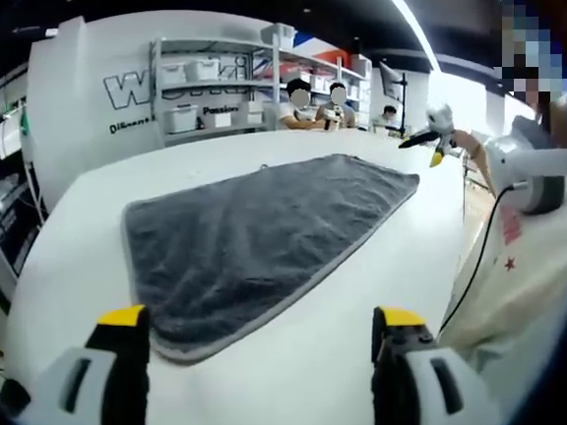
The distance from the camera to pixel [268, 390] is 11.0 cm.
The scene depth at pixel [282, 233] is 27.7 cm.
The distance between the lens and pixel [165, 371] is 10.9 cm.
Going straight from pixel [227, 109] to pixel [379, 225] covers 275.6 cm.
